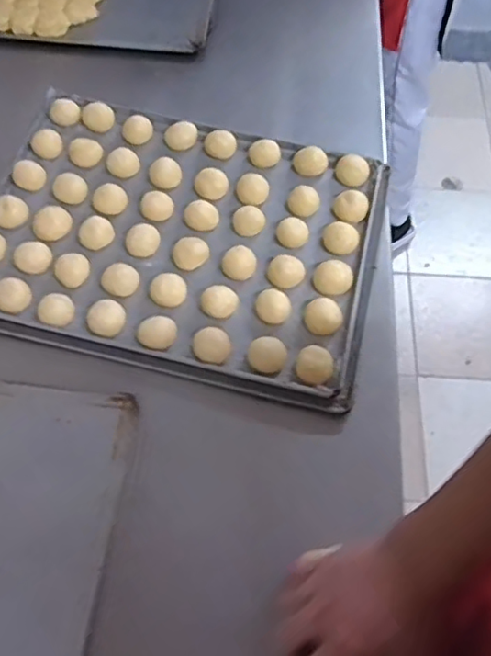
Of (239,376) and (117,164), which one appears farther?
(117,164)

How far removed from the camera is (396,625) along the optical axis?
47.0 centimetres

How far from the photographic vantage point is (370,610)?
1.568 ft

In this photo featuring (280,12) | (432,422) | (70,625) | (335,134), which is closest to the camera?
(70,625)

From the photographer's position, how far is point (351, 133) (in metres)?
0.773

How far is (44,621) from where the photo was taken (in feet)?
1.774

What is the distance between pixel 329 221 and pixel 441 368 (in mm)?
929

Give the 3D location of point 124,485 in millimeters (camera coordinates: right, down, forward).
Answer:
(-116, 149, 586)

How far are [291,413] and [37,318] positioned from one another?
28.7 centimetres

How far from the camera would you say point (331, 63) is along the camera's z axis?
833 millimetres

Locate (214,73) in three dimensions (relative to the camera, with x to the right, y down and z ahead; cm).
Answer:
(-4.6, -37.1, 83.3)

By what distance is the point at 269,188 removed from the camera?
2.327ft

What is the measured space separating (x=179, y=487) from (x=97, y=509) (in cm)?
7.8

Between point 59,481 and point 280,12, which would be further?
point 280,12

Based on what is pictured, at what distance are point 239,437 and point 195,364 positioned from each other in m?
0.087

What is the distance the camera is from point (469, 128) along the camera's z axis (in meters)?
1.886

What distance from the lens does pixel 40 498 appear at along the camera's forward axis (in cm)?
57.7

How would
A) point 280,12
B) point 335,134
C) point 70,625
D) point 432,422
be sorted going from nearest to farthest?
point 70,625, point 335,134, point 280,12, point 432,422

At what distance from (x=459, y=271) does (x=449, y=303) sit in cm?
11.6

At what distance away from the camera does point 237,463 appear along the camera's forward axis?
60.8 centimetres

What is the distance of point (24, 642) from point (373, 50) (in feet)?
2.706

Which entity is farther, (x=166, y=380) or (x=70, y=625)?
(x=166, y=380)

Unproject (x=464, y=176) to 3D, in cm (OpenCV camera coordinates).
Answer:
(68.1, -46.9, 178.7)
